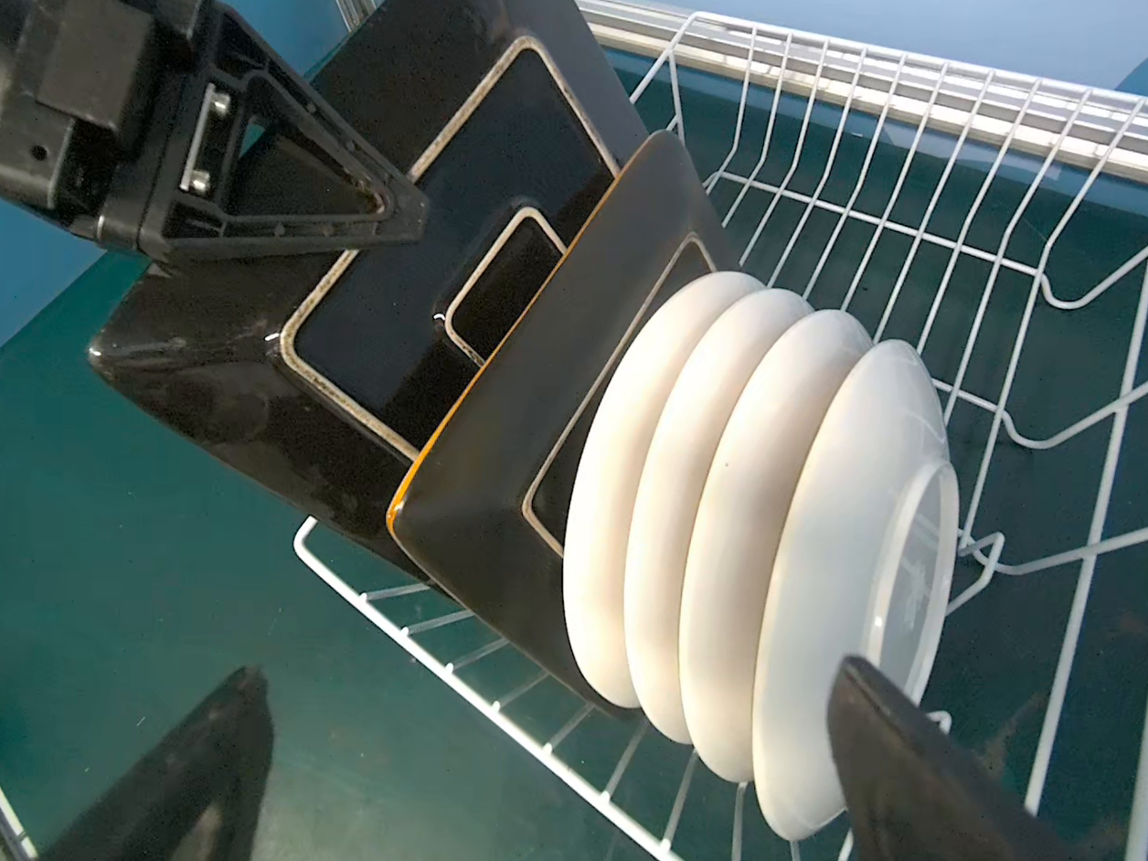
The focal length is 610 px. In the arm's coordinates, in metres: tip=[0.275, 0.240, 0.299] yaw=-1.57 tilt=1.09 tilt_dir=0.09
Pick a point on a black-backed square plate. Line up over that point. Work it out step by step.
Black-backed square plate: pixel (377, 334)
Where the gripper would land: (620, 769)
Offset right in the image ≈ -0.064 m
Offset up in the image ≈ 0.113 m
Image right, in the arm's axes = (cos(yaw), sin(yaw)) = (cos(-1.57), sin(-1.57)) = (0.001, -1.000)
Image up, in the arm's axes = (-sin(yaw), cos(yaw)) = (1.000, 0.001)
Move = offset right · image right + offset up · image up = -0.064 · (0.001, -1.000) + 0.113 · (1.000, 0.001) = (0.113, 0.064) m
Target = tip + move = (0.275, 0.240) + (0.113, 0.064) = (0.388, 0.304) m
Distance to move = √(0.113² + 0.064²) = 0.130 m
Lined up already (within 0.02 m)? 0.130 ≥ 0.02, so no
